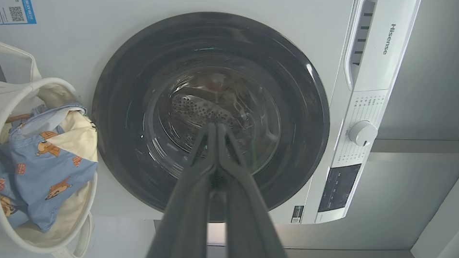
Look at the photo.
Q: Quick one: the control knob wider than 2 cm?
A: yes
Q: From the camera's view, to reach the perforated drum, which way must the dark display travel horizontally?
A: left
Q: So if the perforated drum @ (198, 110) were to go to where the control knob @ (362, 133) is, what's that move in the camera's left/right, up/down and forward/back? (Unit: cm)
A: right by 35.5, down by 4.9, back by 4.7
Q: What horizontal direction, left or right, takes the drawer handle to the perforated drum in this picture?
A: left
